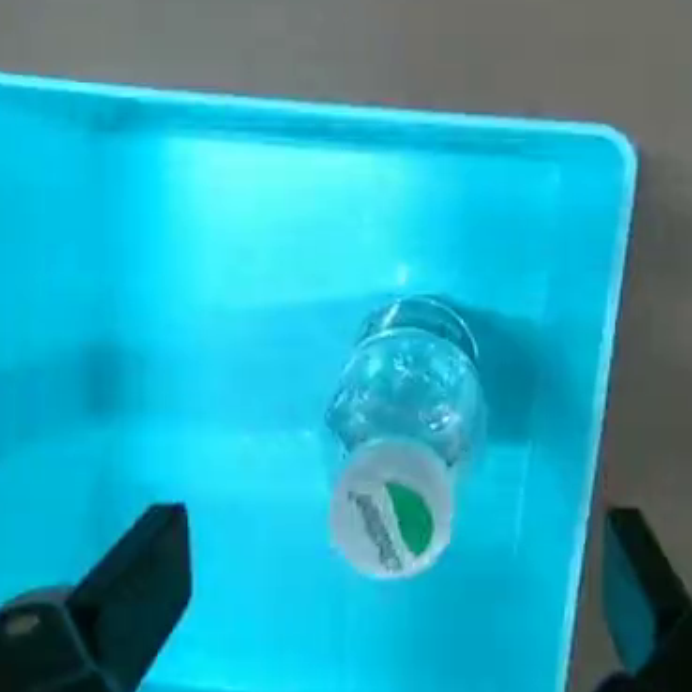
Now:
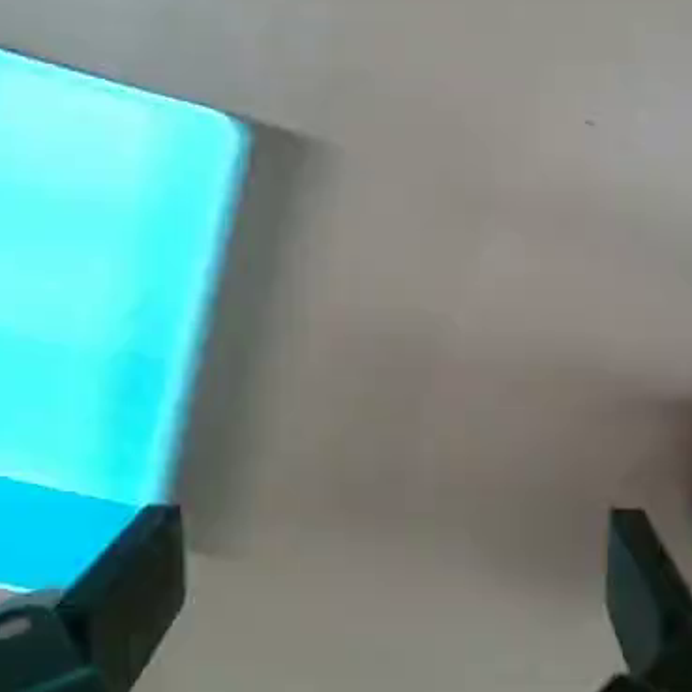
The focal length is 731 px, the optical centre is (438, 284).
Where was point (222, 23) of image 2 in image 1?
[476, 10]
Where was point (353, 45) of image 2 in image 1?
[670, 6]
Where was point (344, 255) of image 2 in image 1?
[688, 318]
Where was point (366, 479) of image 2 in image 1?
out of view
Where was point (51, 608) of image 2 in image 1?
on the gripper
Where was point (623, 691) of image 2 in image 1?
on the gripper
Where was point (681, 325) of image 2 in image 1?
out of view
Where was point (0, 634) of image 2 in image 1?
on the gripper
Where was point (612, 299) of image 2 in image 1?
out of view
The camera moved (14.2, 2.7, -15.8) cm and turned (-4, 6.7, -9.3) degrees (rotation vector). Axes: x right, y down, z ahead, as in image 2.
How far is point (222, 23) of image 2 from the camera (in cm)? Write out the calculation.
In image 1: (476, 10)
Lens distortion: small
Without the rotation = (476, 10) rotated by (4, -6.7, 9.3) degrees = (440, -46)
Parallax in x = 440 − 222 = 218 px
Pixels from centre = 440 − 438 = 2 px
Depth = (focal length × move right − pixels from centre × move ahead) / parallax = (731 × 14.2 − 2 × (-15.8)) / 218 = (10380.2 − (-31.6)) / 218 = 10411.8 / 218 = 47.8 cm
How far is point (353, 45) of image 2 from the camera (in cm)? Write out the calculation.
In image 1: (670, 6)
Lens distortion: small
Without the rotation = (670, 6) rotated by (4, -6.7, 9.3) degrees = (629, -9)
Parallax in x = 629 − 353 = 276 px
Pixels from centre = 629 − 438 = 191 px
Depth = (focal length × move right − pixels from centre × move ahead) / parallax = (731 × 14.2 − 191 × (-15.8)) / 276 = (10380.2 − (-3017.8)) / 276 = 13398 / 276 = 48.5 cm
